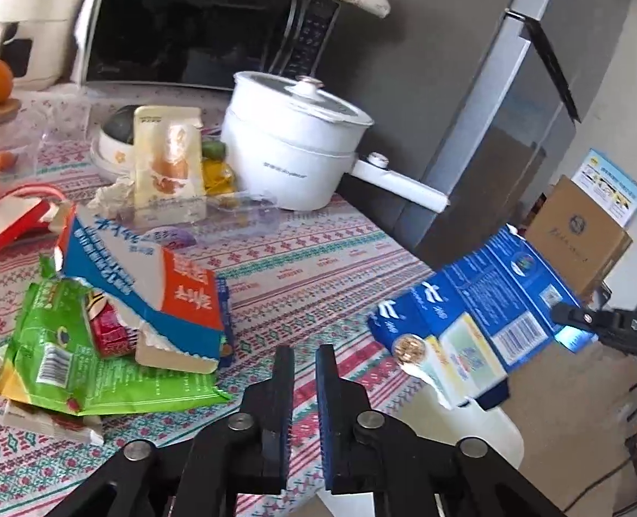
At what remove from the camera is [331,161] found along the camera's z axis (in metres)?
0.49

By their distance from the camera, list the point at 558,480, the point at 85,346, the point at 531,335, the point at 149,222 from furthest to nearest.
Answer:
the point at 558,480 → the point at 149,222 → the point at 531,335 → the point at 85,346

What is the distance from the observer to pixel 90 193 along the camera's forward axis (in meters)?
0.39

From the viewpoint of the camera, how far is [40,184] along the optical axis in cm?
32.4

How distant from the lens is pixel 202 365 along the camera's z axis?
0.21m

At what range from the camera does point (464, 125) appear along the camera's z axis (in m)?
0.58

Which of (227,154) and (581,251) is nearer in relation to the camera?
(227,154)

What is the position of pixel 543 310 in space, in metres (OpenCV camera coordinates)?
(0.188, 0.042, 0.233)

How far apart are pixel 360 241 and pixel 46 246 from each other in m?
0.46

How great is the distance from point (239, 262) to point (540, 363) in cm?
128.5

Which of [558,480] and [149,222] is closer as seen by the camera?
[149,222]

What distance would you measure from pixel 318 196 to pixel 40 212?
405 millimetres

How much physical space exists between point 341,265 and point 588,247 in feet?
3.26

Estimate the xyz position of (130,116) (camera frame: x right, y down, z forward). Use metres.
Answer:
(-0.255, -0.199, 0.380)

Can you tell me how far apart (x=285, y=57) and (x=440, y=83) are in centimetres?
32.0

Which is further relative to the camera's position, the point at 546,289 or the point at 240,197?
the point at 240,197

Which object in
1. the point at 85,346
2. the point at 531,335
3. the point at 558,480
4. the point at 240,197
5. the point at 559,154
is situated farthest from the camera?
the point at 559,154

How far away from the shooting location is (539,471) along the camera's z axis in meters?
0.67

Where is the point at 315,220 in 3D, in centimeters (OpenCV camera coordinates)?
(-0.5, -6.2, 55.6)

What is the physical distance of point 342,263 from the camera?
1.583 ft

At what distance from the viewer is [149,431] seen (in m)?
0.21

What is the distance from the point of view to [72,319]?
0.702 feet

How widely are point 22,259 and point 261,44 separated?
0.53m
